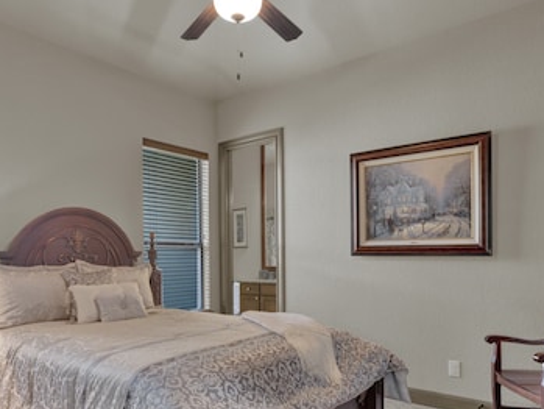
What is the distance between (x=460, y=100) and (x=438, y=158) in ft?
1.52

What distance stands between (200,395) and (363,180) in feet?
8.98

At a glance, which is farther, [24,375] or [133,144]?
[133,144]

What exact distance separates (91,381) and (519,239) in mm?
2980

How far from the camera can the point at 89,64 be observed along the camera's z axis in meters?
4.08

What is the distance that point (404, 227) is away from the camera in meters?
3.79

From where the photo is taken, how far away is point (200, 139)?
16.7 feet

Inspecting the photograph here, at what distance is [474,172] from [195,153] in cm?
286

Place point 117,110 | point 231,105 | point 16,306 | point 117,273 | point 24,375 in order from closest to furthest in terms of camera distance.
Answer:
point 24,375 → point 16,306 → point 117,273 → point 117,110 → point 231,105

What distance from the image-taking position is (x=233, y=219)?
5.21m

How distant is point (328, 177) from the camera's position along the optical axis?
14.1 ft

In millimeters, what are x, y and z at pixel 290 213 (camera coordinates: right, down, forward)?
(185, 101, 4532)

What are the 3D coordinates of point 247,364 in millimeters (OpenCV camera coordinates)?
(-118, 754, 2031)

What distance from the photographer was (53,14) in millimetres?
3375

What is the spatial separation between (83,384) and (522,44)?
11.8ft

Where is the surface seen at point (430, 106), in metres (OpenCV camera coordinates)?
(1.29, -0.78, 3.75)

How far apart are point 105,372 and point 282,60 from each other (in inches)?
126

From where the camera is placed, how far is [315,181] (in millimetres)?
4394

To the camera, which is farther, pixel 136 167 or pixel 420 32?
pixel 136 167

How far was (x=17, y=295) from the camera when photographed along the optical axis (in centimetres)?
291

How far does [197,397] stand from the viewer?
171cm

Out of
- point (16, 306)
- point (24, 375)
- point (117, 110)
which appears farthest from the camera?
point (117, 110)

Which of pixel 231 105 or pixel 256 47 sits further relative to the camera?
pixel 231 105
